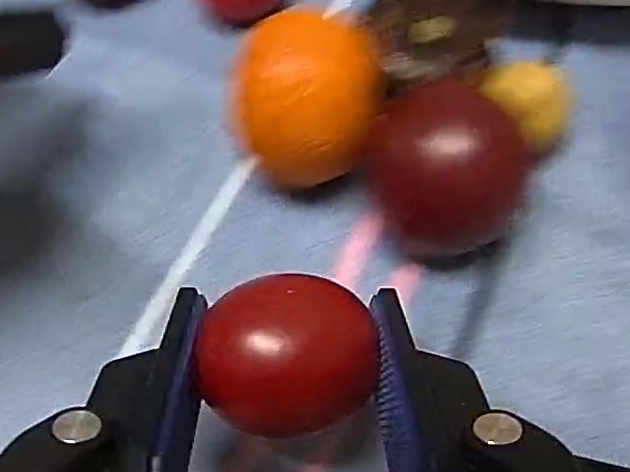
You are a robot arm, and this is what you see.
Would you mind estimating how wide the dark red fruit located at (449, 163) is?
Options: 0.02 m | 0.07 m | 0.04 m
0.04 m
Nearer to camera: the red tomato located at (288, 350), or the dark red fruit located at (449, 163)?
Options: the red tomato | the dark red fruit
the red tomato
